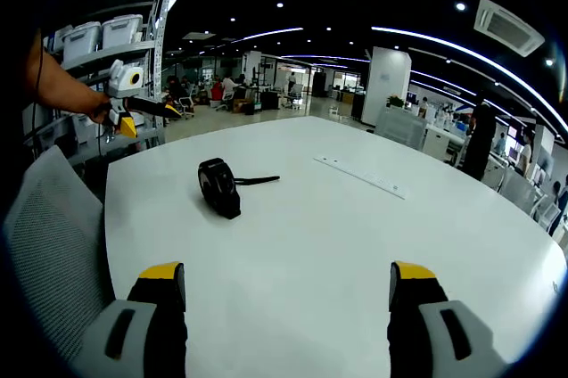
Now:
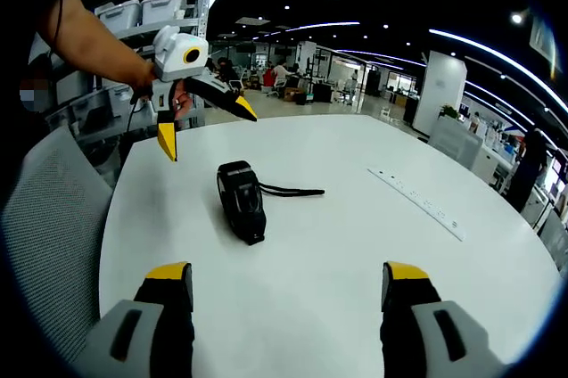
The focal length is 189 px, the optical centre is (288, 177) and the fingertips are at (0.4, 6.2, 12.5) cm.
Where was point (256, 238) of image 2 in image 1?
[235, 212]
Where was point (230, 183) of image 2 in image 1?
[211, 173]
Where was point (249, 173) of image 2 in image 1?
[224, 164]
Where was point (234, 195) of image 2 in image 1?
[215, 180]
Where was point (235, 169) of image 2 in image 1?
[213, 163]
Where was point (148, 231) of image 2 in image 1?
[145, 225]
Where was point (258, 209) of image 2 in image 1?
[233, 190]
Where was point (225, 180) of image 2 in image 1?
[207, 172]
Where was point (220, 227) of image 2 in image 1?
[205, 212]
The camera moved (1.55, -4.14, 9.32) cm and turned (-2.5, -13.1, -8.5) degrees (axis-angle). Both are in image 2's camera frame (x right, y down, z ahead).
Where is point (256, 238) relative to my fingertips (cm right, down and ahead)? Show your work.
In image 1: (235, 212)
Lens distortion: too large to triangulate
Estimated depth ≈ 23.3 cm
Right of the camera ≈ -4.1 cm
Down from the camera ≈ 7.9 cm
From the fingertips = (right, down, depth) - fingertips = (-4.1, 7.9, 23.3) - (0.4, 6.2, 12.5) = (-4.5, 1.7, 10.8) cm
Between the fingers? no
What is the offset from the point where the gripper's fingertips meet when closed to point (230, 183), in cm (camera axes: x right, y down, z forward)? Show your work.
In image 1: (211, 173)
Lens distortion: too large to triangulate
Estimated depth ≈ 21.6 cm
Right of the camera ≈ -6.8 cm
Down from the camera ≈ 0.6 cm
From the fingertips = (right, down, depth) - fingertips = (-6.8, 0.6, 21.6) - (0.4, 6.2, 12.5) = (-7.2, -5.6, 9.1) cm
Between the fingers? no
